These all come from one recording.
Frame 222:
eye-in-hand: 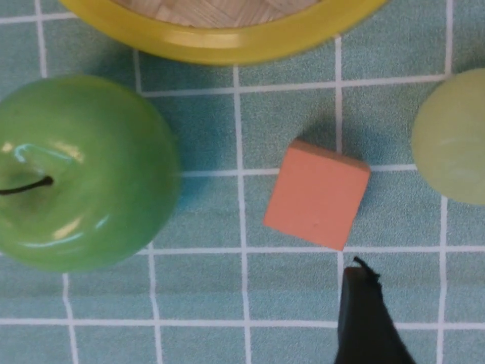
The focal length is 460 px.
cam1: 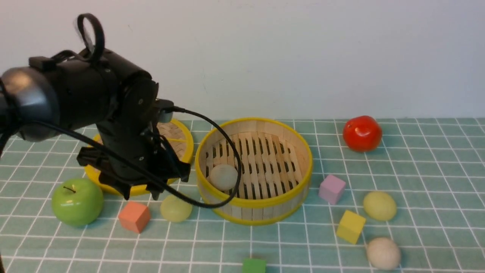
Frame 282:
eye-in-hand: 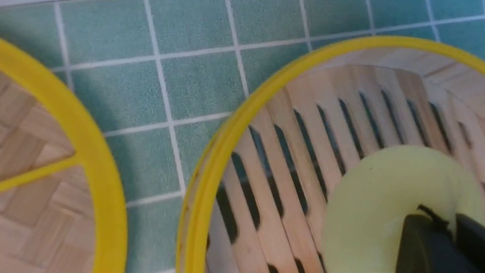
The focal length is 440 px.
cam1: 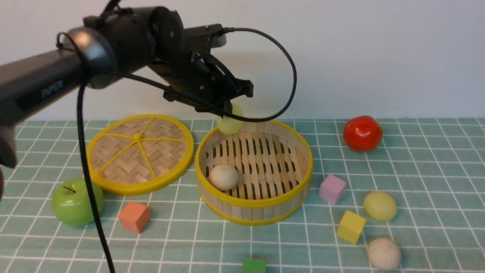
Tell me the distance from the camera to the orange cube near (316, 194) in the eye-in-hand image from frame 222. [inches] 7.2 inches
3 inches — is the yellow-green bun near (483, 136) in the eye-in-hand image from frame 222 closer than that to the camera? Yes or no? no
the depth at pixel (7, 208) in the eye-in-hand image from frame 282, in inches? 8.0 inches
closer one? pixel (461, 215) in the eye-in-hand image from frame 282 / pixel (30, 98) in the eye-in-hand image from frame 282 pixel (461, 215) in the eye-in-hand image from frame 282
